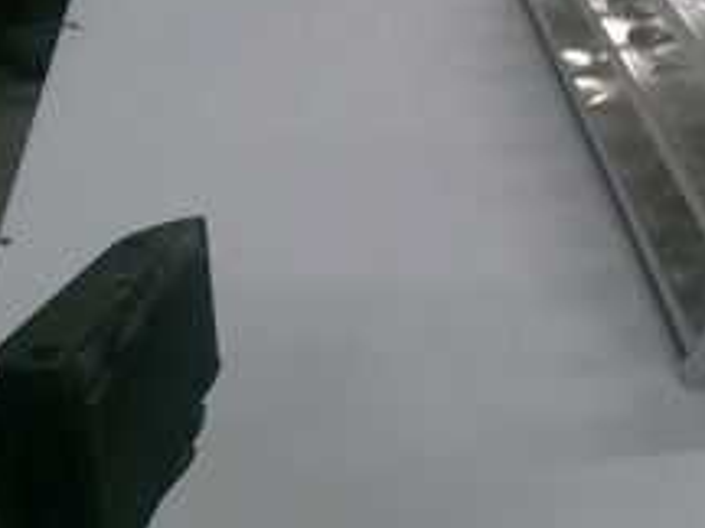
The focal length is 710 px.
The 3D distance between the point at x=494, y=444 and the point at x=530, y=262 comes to 6.7 cm.
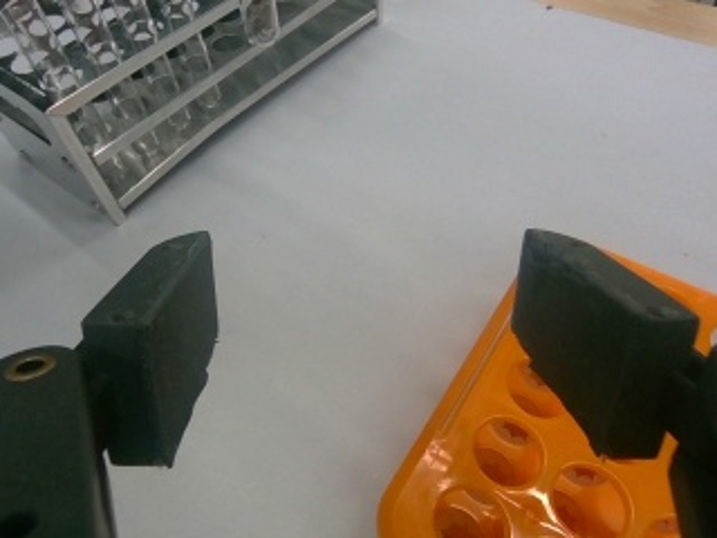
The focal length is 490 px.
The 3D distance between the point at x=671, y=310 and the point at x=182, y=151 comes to 24.8 cm.
